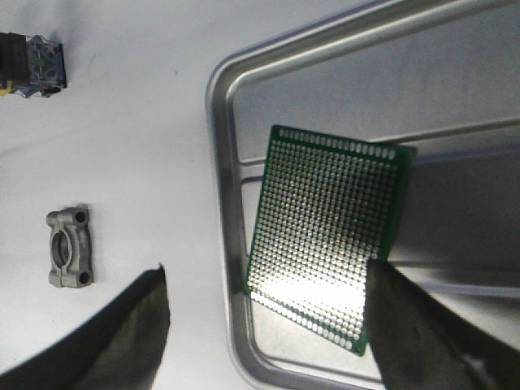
- hmm, the silver-grey tray near [418, 73]... left of my hand or right?
- right
- in my own camera frame should I move up or down so I'm pointing straight at the silver-grey tray near [418, 73]
- up
